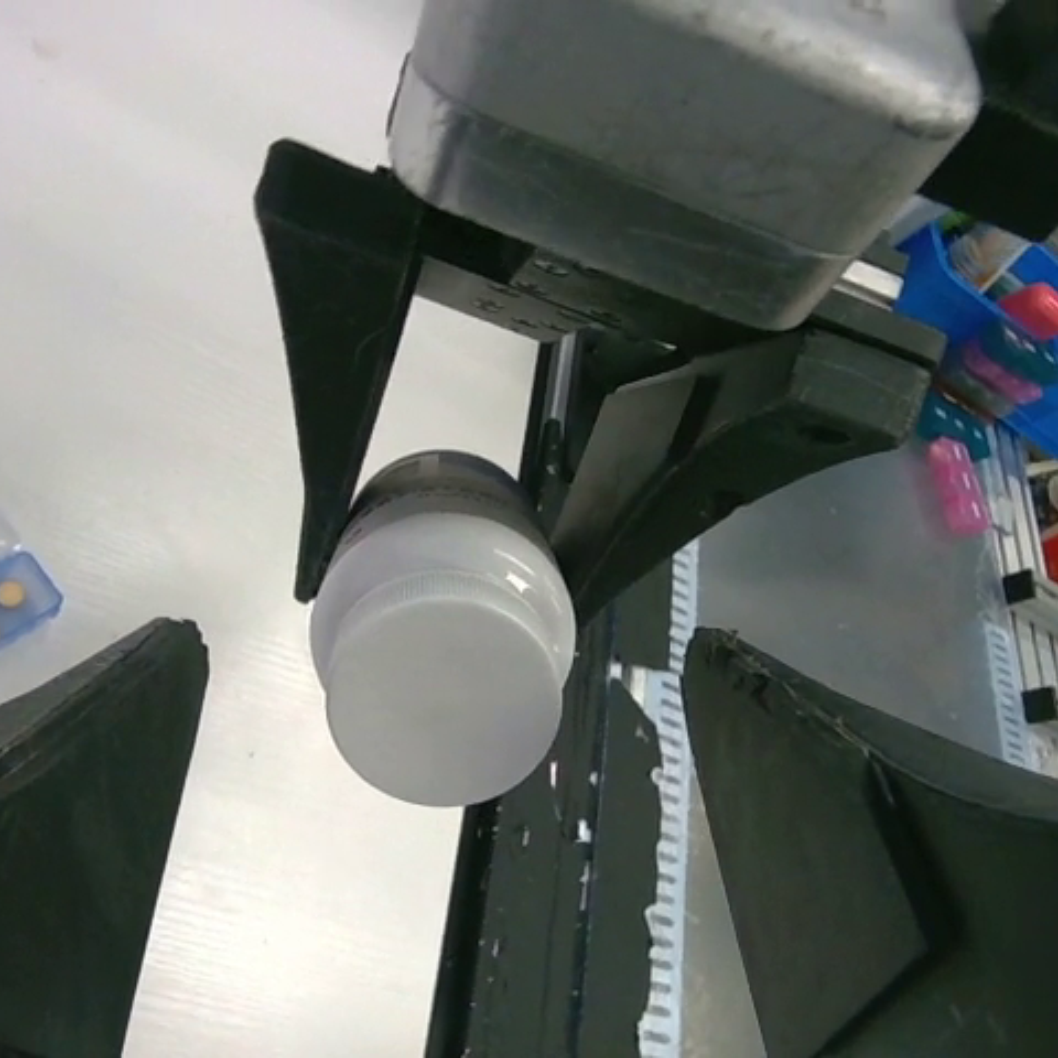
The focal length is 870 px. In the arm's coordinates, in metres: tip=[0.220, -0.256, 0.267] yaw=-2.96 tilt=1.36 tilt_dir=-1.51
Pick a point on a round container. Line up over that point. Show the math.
Round container: pixel (441, 616)
Spot straight below the gripper: (441, 639)
Error right in the picture ≈ -0.006 m
Error up in the picture ≈ -0.001 m
Picture right, in the arm's axes = (cos(yaw), sin(yaw)) = (cos(-2.96), sin(-2.96)) = (-0.984, -0.181)
Picture up, in the arm's axes = (-sin(yaw), cos(yaw)) = (0.181, -0.984)
Move = error right × picture right + error up × picture up = -0.006 × (-0.984, -0.181) + (-0.001) × (0.181, -0.984) = (0.006, 0.002) m
Target = tip + move = (0.220, -0.256) + (0.006, 0.002) = (0.226, -0.254) m
Distance to move = √(0.006² + 0.002²) = 0.006 m
Lined up to begin with (within 0.02 m)? 0.006 < 0.02, so yes
